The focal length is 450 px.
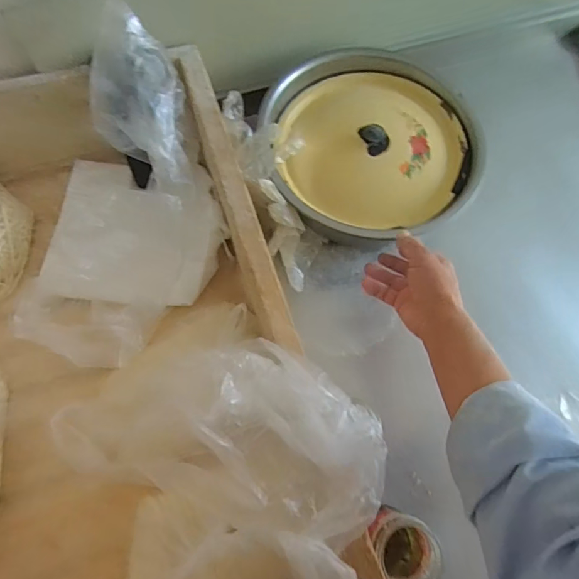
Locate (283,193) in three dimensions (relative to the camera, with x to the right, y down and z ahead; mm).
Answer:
(-7, -117, 545)

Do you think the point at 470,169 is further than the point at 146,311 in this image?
Yes

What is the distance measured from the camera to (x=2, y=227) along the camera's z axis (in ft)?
1.74

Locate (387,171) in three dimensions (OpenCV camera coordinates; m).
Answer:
(0.126, -0.153, 0.578)

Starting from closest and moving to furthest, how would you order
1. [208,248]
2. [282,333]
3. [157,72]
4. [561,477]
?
[561,477], [282,333], [157,72], [208,248]

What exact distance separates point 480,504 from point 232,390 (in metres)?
0.21

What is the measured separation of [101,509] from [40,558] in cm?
7.5

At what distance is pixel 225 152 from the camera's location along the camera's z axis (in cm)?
50.8

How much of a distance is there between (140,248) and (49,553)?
1.116 ft

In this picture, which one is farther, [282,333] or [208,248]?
[208,248]

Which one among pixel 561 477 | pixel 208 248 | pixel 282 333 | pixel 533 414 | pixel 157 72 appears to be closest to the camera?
pixel 561 477

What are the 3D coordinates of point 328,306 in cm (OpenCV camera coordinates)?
(5.3, 2.4, 61.4)

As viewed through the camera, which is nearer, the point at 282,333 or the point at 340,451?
the point at 340,451

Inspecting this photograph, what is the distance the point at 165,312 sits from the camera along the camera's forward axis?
1.659 ft

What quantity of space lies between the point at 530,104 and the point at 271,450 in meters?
0.71

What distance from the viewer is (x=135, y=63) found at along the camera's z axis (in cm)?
46.5

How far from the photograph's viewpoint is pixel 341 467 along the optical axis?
1.159 feet

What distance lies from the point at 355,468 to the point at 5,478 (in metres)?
0.40

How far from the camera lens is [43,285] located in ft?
1.72

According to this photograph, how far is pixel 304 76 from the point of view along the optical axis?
24.19 inches

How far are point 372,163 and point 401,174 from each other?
0.130ft

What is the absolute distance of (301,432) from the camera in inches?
14.04

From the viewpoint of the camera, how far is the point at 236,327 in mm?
510
